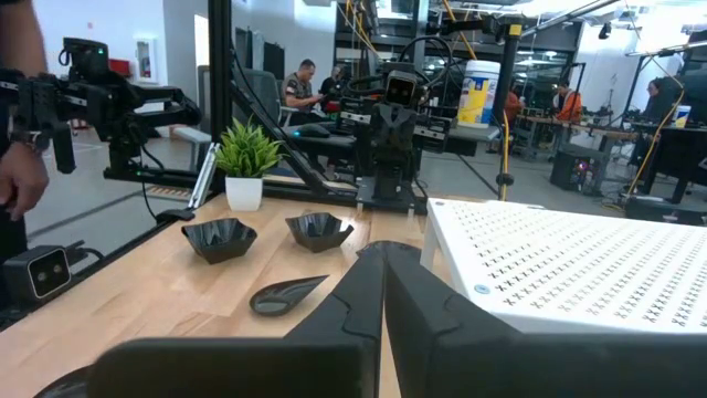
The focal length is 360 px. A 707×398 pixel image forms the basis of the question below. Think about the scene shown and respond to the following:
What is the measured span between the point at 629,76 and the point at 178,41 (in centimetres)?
585.7

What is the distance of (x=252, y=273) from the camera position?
0.47 metres

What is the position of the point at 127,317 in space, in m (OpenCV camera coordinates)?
(-0.228, 0.119, 0.365)

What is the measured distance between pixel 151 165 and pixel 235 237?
473mm

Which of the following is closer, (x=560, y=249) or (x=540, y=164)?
(x=560, y=249)

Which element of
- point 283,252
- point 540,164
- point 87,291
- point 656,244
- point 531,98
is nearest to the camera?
point 656,244

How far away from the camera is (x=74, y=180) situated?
3.24 m

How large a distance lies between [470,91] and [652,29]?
16.443ft

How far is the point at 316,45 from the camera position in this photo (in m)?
4.84

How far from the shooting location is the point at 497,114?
136.3 cm

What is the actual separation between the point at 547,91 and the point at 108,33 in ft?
18.53

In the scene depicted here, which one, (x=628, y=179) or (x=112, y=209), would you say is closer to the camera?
(x=112, y=209)

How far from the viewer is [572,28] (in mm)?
4887

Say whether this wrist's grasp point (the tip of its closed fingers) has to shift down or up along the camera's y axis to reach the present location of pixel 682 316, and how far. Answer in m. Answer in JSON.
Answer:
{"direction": "down", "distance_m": 0.049}

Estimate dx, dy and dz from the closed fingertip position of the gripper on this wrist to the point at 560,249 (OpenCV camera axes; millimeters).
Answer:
(160, 20, 180)

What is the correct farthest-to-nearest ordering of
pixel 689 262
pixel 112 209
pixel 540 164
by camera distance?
pixel 540 164 > pixel 112 209 > pixel 689 262

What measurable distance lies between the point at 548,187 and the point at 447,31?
4017 millimetres

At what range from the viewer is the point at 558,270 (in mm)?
251

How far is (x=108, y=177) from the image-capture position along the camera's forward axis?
801mm

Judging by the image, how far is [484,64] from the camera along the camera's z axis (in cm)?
112.4

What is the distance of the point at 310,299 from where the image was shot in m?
0.42

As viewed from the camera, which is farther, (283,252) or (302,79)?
(302,79)

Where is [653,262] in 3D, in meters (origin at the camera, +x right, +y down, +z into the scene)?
(0.238, 0.048, 0.279)

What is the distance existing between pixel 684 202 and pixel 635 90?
1670 mm

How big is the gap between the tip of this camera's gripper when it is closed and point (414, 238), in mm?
533

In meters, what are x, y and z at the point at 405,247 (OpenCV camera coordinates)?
(0.082, 0.067, 0.531)

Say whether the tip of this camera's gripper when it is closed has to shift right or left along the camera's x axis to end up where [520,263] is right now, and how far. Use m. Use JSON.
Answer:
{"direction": "right", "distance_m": 0.112}
